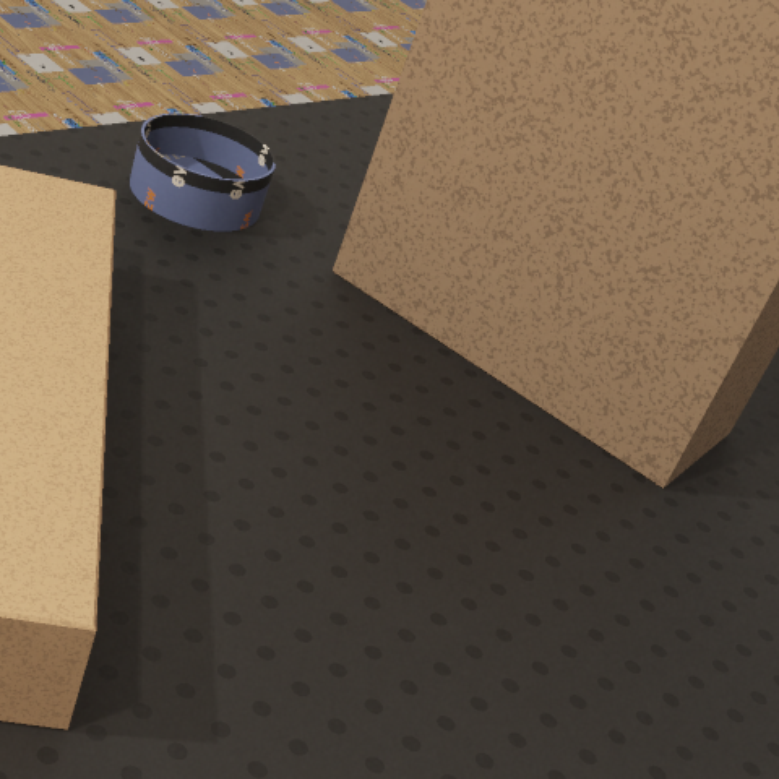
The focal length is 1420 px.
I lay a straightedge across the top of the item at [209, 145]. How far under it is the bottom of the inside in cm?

1.7

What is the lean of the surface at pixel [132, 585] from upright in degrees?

90

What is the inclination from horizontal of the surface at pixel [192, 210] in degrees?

89

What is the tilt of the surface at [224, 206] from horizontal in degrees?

89

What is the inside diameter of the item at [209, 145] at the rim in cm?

4.9

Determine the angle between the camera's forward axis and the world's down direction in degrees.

59

